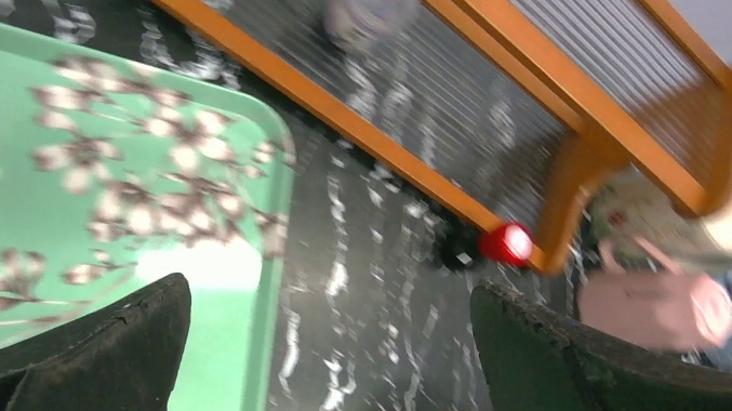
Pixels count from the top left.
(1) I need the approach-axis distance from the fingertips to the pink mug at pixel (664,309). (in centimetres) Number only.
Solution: 13.4
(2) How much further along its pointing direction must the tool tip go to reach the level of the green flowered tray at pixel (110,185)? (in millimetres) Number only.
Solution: 144
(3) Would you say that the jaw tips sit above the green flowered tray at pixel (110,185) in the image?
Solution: no
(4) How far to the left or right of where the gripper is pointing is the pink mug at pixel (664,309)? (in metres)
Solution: right 0.305
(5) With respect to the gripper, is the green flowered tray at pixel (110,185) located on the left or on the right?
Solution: left
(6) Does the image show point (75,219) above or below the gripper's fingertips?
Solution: above
